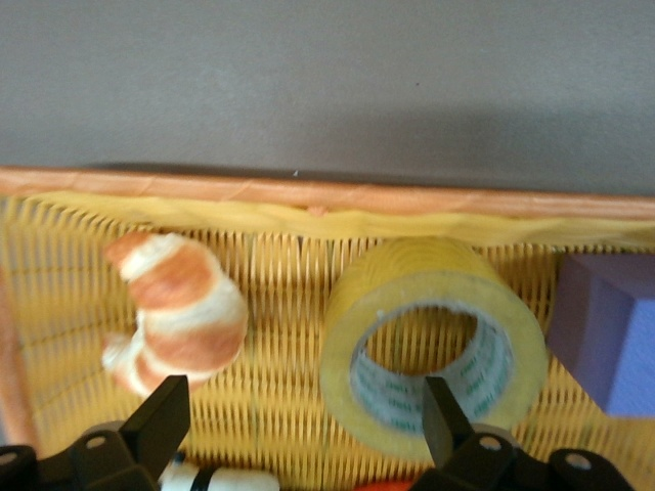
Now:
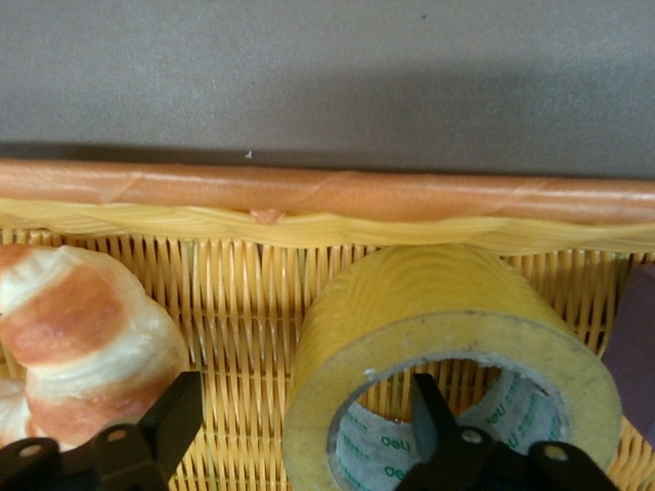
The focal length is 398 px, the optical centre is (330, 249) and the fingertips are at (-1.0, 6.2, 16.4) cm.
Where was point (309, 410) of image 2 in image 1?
[340, 340]
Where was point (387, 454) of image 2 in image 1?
[390, 392]
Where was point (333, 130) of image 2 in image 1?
[354, 157]
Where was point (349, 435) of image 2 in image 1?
[363, 375]
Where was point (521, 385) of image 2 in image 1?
[486, 338]
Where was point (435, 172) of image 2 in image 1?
[425, 187]
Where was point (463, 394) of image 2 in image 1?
[447, 353]
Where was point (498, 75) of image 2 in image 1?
[468, 122]
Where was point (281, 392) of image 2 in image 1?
[311, 349]
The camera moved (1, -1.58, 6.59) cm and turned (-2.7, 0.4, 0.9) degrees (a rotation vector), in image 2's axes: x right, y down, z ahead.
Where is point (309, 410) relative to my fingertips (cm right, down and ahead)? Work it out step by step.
Same point in image 1: (340, 340)
Lens distortion: small
Corrected for the turn = (340, 340) rotated by (2.7, -0.4, -0.9) degrees = (338, 320)
Parallax in y = 320 − 410 = -90 px
Pixels from centre = 320 − 249 = 71 px
Depth = (focal length × move down − pixels from centre × move ahead) ÷ parallax = (398 × (-1.58) − 71 × 6.59) ÷ (-90) = (-628.84 − 467.89) ÷ (-90) = -1096.73 ÷ (-90) = 12.2 cm
Right of the camera = (x − centre x) × depth ÷ focal length = (309 − 330) × 12.2 ÷ 398 = -0.6 cm
Down from the camera = (y − centre y) × depth ÷ focal length = (410 − 249) × 12.2 ÷ 398 = 4.9 cm
Offset = (right, down, depth) − fingertips = (-0.6, 4.9, 12.2) − (-1.0, 6.2, 16.4) = (0.4, -1.3, -4.2) cm
Would closing now pinch that exact spot? maybe
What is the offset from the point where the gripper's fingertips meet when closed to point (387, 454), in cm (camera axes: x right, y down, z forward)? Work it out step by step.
Same point in image 1: (390, 392)
Lens distortion: small
Corrected for the turn = (390, 392) rotated by (2.7, -0.4, -0.9) degrees = (388, 370)
Parallax in y = 370 − 454 = -84 px
Pixels from centre = 370 − 249 = 121 px
Depth = (focal length × move down − pixels from centre × move ahead) ÷ parallax = (398 × (-1.58) − 121 × 6.59) ÷ (-84) = (-628.84 − 797.39) ÷ (-84) = -1426.23 ÷ (-84) = 17.0 cm
Right of the camera = (x − centre x) × depth ÷ focal length = (387 − 330) × 17.0 ÷ 398 = 2.4 cm
Down from the camera = (y − centre y) × depth ÷ focal length = (454 − 249) × 17.0 ÷ 398 = 8.8 cm
Offset = (right, down, depth) − fingertips = (2.4, 8.8, 17.0) − (-1.0, 6.2, 16.4) = (3.4, 2.6, 0.6) cm
Would closing now pinch that exact spot? no
